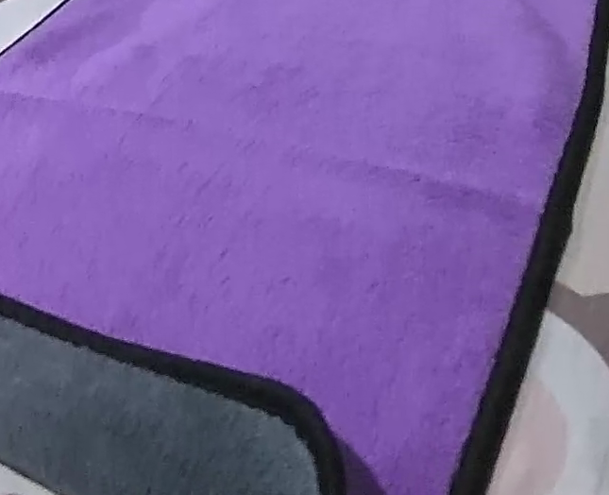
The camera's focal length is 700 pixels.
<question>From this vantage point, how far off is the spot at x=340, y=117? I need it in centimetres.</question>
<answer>26.8 centimetres</answer>
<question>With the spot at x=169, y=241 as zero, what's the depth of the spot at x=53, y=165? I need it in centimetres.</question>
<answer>3.6 centimetres</answer>
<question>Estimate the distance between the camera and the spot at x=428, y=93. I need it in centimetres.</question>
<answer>27.3 centimetres</answer>
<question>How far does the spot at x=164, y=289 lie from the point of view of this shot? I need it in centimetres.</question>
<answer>22.2 centimetres</answer>
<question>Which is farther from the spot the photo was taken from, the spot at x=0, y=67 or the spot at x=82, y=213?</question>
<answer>the spot at x=0, y=67</answer>
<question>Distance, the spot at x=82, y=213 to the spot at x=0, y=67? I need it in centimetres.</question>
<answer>14.1 centimetres</answer>
